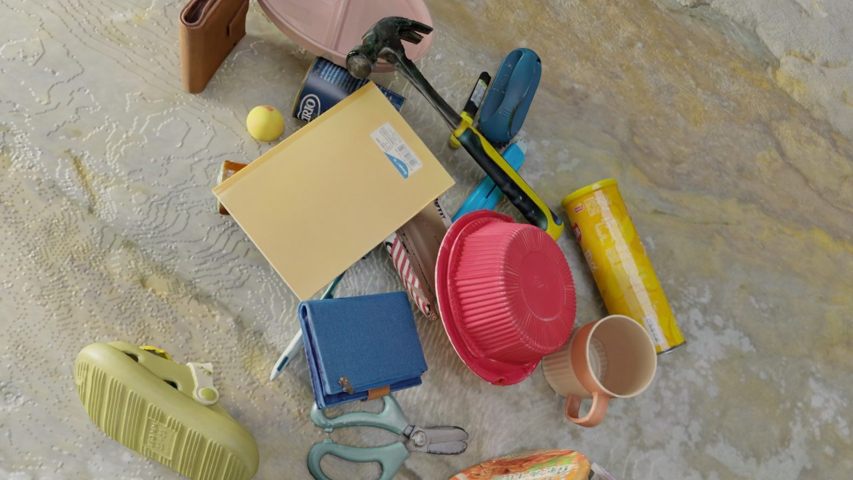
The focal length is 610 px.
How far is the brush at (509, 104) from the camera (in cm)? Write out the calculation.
Edges: (531, 49), (490, 143)
Actual size across the line of sight: about 12.7 cm
Apparent size = sqrt((531 - 490)^2 + (143 - 49)^2) = 103 px
Distance = focal length * actual size / apparent size = 610 * 12.7 / 103 = 75.2 cm
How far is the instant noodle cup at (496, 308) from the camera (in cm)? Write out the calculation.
Edges: (502, 214), (502, 385)
Actual size across the line of sight: about 18.2 cm
Apparent size = 385 - 214 = 171 px
Distance = focal length * actual size / apparent size = 610 * 18.2 / 171 = 64.9 cm
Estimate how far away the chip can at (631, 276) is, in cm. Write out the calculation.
Edges: (587, 185), (661, 354)
Actual size across the line of sight: about 22.1 cm
Apparent size = sqrt((661 - 587)^2 + (354 - 185)^2) = 184 px
Distance = focal length * actual size / apparent size = 610 * 22.1 / 184 = 73.3 cm
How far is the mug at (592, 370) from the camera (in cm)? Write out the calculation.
Edges: (558, 394), (646, 330)
Actual size across the line of sight: about 11.8 cm
Apparent size = sqrt((646 - 558)^2 + (394 - 330)^2) = 109 px
Distance = focal length * actual size / apparent size = 610 * 11.8 / 109 = 66.0 cm
